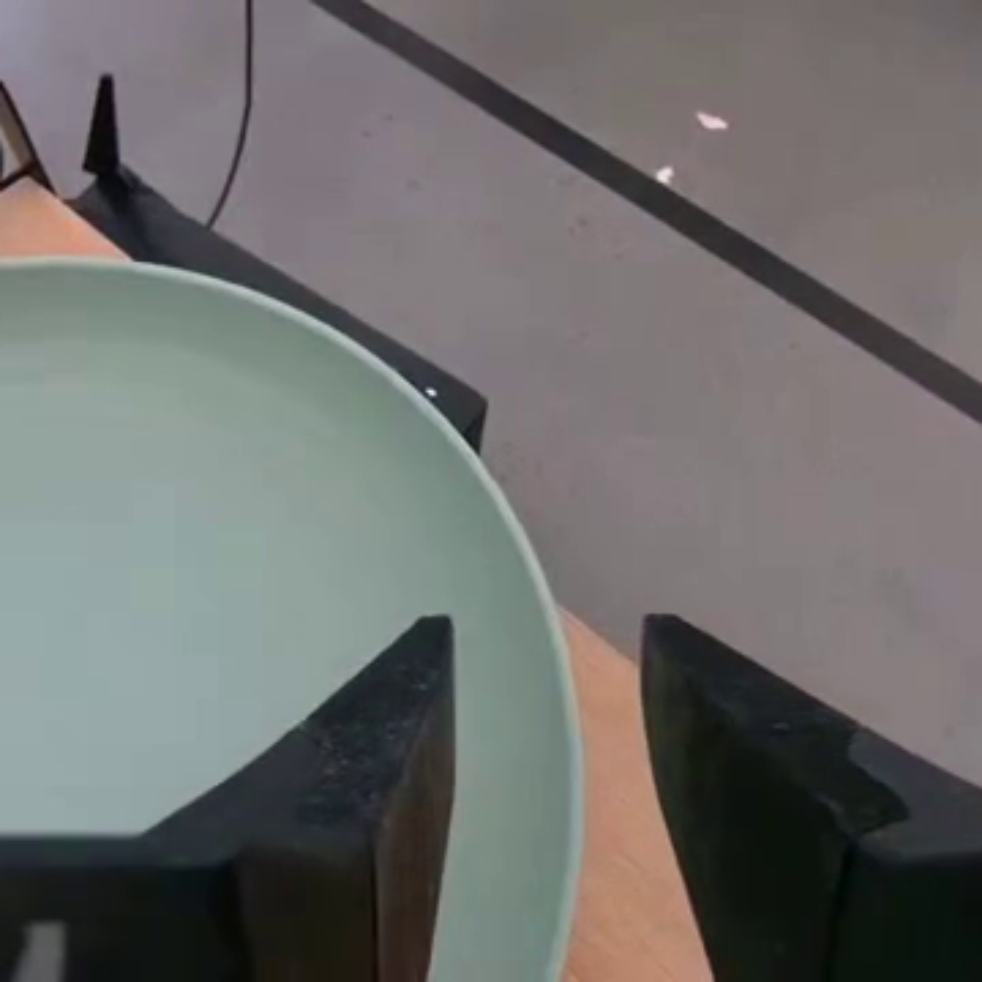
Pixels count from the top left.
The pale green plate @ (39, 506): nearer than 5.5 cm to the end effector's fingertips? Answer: Nope.
